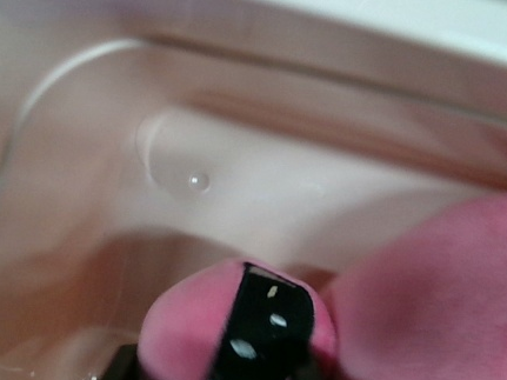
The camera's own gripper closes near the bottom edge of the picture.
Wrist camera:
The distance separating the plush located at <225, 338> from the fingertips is 3.0 cm.
